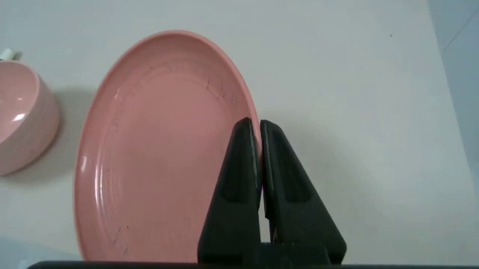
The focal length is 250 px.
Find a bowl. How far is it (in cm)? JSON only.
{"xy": [24, 143], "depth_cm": 26.1}
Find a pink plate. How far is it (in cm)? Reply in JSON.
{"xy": [172, 101], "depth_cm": 17.3}
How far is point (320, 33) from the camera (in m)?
0.42
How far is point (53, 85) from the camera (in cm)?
39.2
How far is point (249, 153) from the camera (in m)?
0.10
